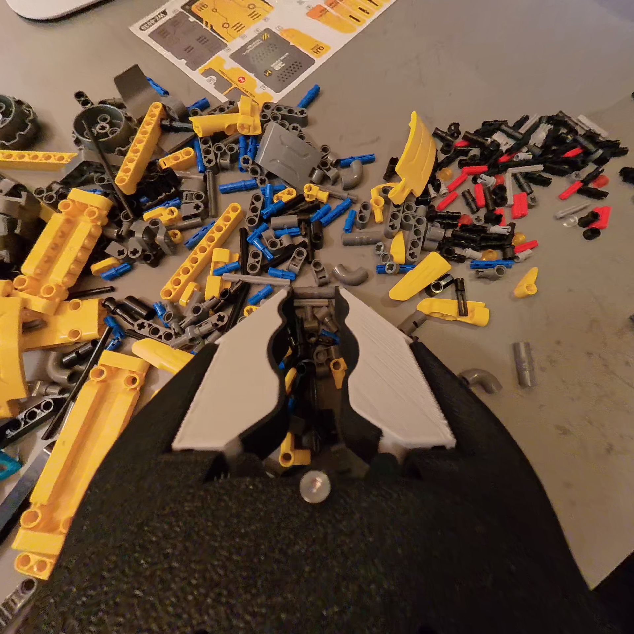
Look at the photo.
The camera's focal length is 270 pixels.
The spot at pixel <516, 230>: more than 5.1 inches from the lens or not?
yep
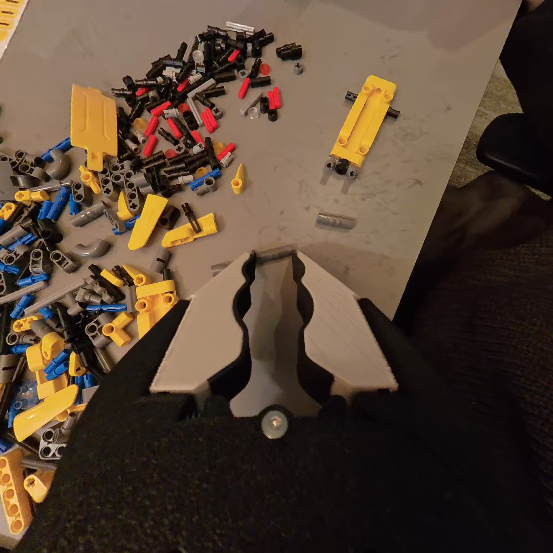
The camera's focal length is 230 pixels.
The spot at pixel <213, 154>: more than 8.6 inches from the lens or not?
nope
